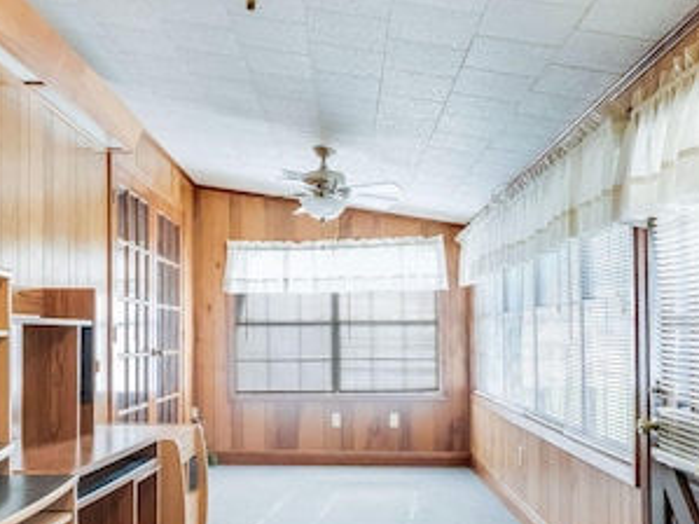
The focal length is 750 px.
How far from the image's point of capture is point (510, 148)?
14.0ft

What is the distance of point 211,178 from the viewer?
693 cm

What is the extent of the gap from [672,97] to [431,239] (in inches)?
184

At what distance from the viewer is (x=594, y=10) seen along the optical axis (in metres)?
2.56

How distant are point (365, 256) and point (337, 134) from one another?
8.69ft

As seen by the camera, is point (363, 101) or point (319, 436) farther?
point (319, 436)

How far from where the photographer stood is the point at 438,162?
4.92 meters

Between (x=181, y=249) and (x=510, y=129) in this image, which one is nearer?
(x=510, y=129)

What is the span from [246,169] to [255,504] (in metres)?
2.70

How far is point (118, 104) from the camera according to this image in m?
4.06

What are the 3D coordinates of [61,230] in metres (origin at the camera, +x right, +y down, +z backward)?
(-1.48, -0.15, -3.83)

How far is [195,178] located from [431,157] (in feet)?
9.71

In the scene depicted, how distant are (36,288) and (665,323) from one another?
2.69 metres

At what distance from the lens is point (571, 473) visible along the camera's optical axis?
387cm

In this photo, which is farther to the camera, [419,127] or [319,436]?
[319,436]

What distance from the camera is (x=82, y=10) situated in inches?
130

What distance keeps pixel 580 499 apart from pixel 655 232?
1.52m

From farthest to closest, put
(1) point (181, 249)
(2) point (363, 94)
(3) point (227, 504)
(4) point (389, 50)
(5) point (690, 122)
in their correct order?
(1) point (181, 249) → (3) point (227, 504) → (2) point (363, 94) → (4) point (389, 50) → (5) point (690, 122)

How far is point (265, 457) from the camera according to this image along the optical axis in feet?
23.1

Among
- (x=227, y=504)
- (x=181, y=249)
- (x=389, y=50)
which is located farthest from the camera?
(x=181, y=249)

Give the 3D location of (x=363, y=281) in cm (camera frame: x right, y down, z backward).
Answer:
(13, 21, -718)

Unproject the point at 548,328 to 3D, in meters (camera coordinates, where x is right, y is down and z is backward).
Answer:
(1.19, 0.41, -4.51)

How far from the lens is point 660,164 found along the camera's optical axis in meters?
2.56
